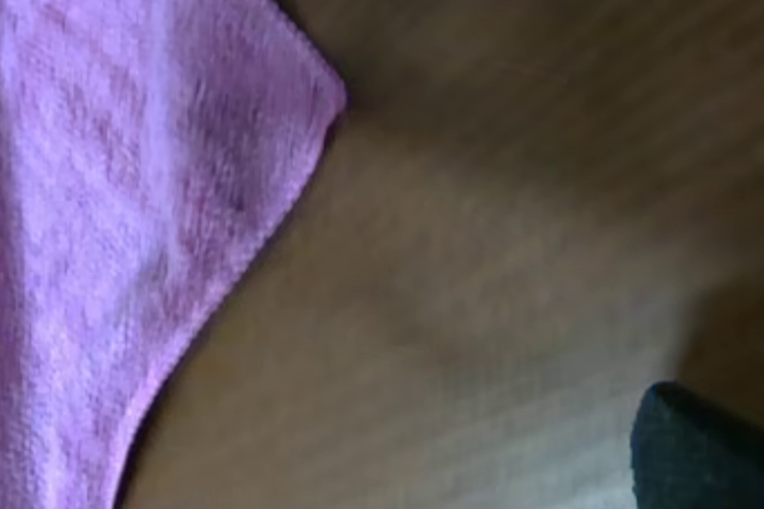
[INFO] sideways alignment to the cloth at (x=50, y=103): left by 6 centimetres
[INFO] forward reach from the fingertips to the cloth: 11 centimetres
